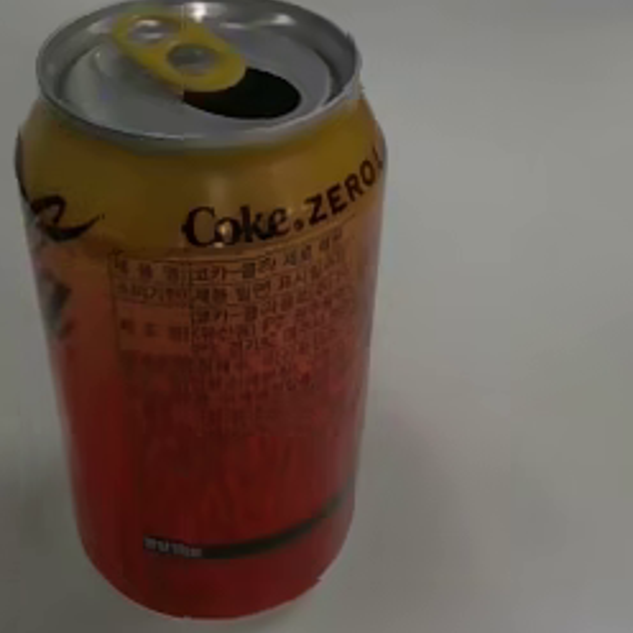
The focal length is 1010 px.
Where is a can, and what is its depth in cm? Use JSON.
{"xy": [202, 228], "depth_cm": 15.6}
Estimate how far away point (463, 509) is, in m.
0.25
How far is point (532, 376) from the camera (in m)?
0.29
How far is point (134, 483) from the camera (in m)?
0.20
